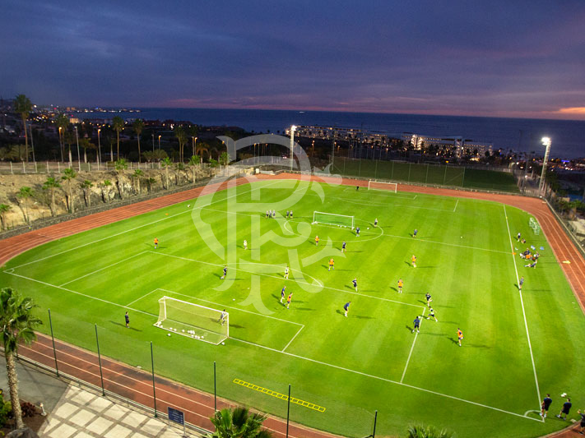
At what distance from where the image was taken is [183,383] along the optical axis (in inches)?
862

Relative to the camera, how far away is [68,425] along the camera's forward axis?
1829 cm

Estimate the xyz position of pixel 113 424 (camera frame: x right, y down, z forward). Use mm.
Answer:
(-8506, 9750, 18566)

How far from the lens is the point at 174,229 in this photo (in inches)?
1896

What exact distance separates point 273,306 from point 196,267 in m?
9.98

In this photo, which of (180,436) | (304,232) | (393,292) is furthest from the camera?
(304,232)

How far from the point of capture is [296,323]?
93.4 ft

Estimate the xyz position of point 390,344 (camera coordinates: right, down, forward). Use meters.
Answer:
(6.30, 8.19, 26.62)

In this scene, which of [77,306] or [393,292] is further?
[393,292]

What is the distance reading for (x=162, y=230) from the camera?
47.6m

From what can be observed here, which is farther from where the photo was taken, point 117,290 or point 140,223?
point 140,223

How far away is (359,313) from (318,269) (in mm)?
8421

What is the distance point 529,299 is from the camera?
34.5 meters

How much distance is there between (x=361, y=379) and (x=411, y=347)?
509 centimetres

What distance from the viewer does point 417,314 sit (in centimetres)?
3072

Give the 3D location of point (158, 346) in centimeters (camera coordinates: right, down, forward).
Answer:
(-853, 810, 2512)

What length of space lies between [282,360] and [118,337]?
35.7ft

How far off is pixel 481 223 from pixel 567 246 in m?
10.5

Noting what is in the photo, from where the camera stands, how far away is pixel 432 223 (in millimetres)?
56070

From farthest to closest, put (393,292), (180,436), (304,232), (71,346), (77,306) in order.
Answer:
(304,232), (393,292), (77,306), (71,346), (180,436)

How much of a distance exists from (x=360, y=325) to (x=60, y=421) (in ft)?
62.2

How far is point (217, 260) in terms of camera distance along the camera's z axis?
38.9 meters

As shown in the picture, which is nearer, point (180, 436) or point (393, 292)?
point (180, 436)
